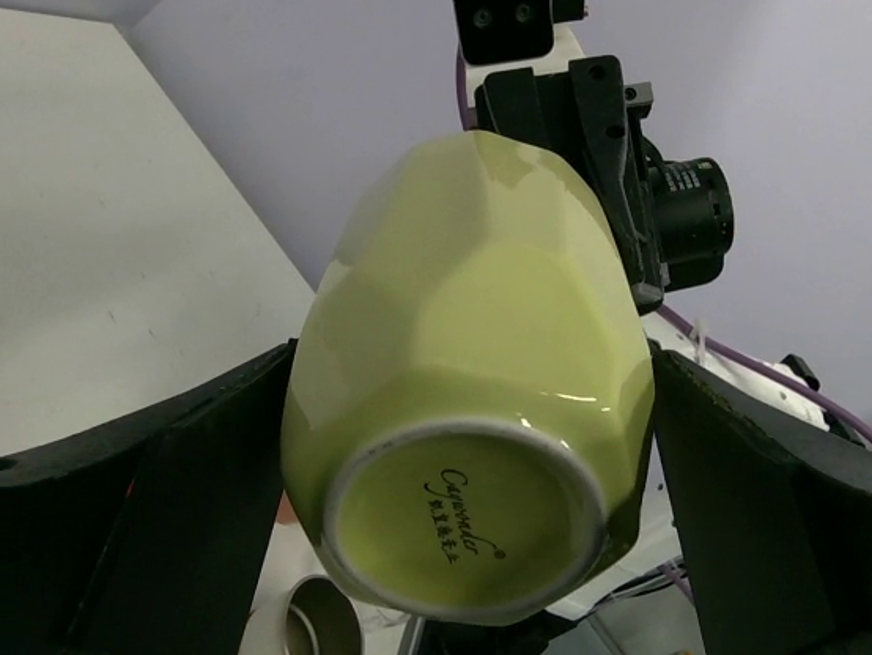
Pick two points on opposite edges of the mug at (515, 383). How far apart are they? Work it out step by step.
True size ≈ 6.7 cm
Opposite edges: (297, 351), (650, 403)
Size in pixels = √((650 − 297)² + (403 − 351)²) = 357 px
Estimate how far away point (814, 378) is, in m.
0.479
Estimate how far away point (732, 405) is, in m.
0.105
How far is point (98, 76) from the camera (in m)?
0.638
